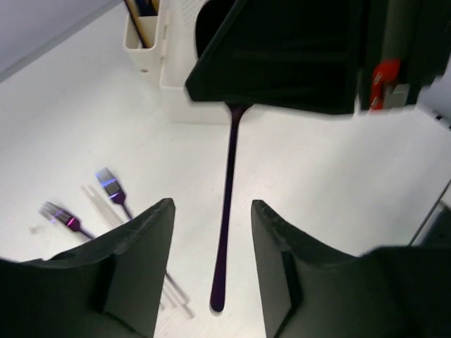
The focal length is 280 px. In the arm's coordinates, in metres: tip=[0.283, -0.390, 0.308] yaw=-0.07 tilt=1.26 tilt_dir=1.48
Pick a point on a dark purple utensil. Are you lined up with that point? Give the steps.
Dark purple utensil: pixel (227, 212)
Where the gripper would land if lowered straight down: (203, 254)
Offset right in the picture ≈ 0.035 m
Offset up in the picture ≈ 0.064 m
Picture right, in the arm's axes = (cos(yaw), sin(yaw)) = (cos(-0.07), sin(-0.07)) = (0.998, -0.070)
Picture up, in the arm's axes = (-sin(yaw), cos(yaw)) = (0.070, 0.998)
Move = offset right * picture right + offset up * picture up = 0.035 * (0.998, -0.070) + 0.064 * (0.070, 0.998) = (0.039, 0.061) m
Target = tip + move = (0.283, -0.390) + (0.039, 0.061) = (0.322, -0.329) m
Distance to move = sqrt(0.039^2 + 0.061^2) = 0.072 m
Lined up (within 0.02 m)? 0.072 >= 0.02, so no
